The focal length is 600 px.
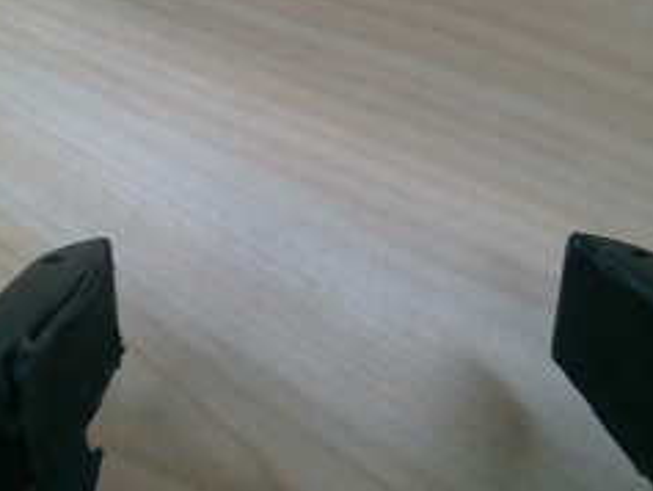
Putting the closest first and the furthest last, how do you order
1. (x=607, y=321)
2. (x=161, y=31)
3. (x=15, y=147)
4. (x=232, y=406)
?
(x=607, y=321) < (x=232, y=406) < (x=15, y=147) < (x=161, y=31)

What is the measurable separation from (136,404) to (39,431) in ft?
0.151

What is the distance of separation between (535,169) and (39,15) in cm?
13.2

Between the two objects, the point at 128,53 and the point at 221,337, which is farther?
the point at 128,53

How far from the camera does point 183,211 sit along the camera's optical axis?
129mm

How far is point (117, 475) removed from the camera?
0.104 metres

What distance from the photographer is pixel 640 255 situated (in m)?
0.087

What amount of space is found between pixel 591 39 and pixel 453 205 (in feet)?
0.228

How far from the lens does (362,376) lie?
0.382 feet

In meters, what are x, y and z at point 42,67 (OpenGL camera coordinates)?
(-0.071, 0.044, -0.143)

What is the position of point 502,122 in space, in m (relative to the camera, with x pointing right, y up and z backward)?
(0.043, 0.030, -0.148)

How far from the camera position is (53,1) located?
15.4 cm

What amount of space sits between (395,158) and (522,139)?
32 millimetres

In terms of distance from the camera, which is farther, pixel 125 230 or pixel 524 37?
pixel 524 37

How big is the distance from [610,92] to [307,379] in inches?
4.25

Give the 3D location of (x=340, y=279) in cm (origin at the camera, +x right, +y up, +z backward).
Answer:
(0.3, -0.7, -12.5)

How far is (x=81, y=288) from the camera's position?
78mm

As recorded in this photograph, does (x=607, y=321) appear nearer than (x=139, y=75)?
Yes

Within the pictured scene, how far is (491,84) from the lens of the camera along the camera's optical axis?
154 millimetres

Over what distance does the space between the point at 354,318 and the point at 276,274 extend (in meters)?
0.018

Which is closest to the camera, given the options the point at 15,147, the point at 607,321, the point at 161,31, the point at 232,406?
the point at 607,321

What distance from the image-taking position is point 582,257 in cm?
9.0

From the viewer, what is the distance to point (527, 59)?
159 mm
